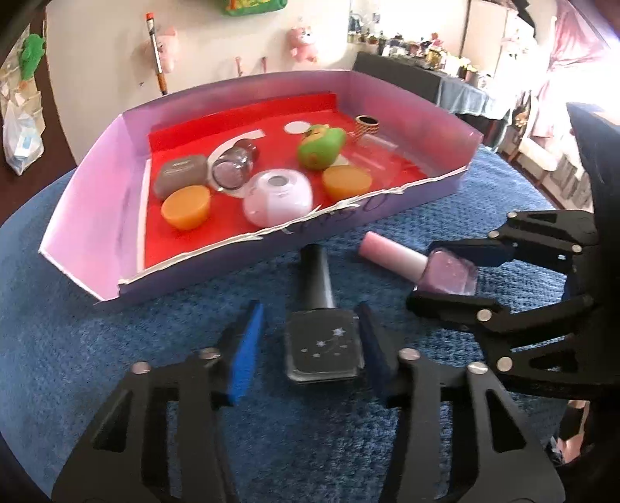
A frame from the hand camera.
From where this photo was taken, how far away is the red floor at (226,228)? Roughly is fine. 6 inches
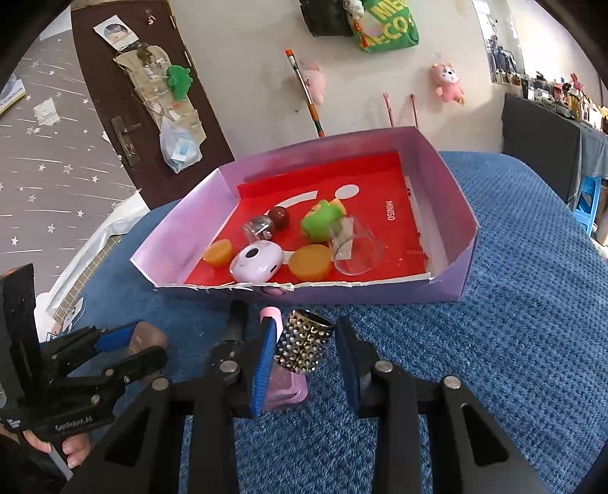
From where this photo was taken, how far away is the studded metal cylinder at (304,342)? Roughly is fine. 4 inches
